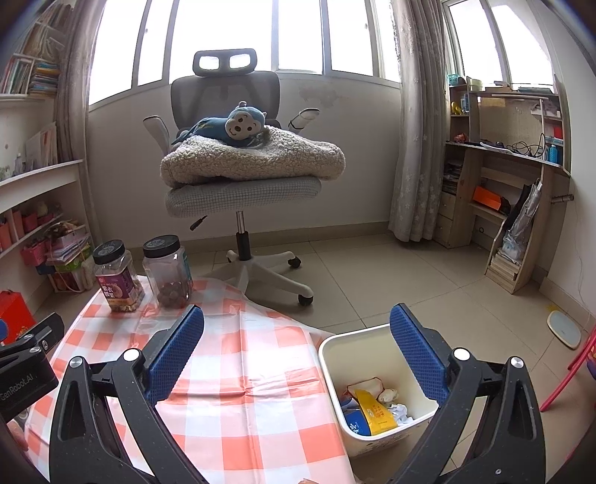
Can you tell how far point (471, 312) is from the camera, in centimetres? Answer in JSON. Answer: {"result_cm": 76.7}
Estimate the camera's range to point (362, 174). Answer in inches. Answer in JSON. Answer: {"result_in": 56.0}
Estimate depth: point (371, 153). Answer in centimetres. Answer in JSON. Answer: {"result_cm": 138.0}
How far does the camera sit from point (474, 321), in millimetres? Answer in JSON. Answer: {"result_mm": 715}
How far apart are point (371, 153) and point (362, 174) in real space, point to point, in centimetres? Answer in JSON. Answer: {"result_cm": 15.2}
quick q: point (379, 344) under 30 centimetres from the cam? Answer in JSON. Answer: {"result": false}
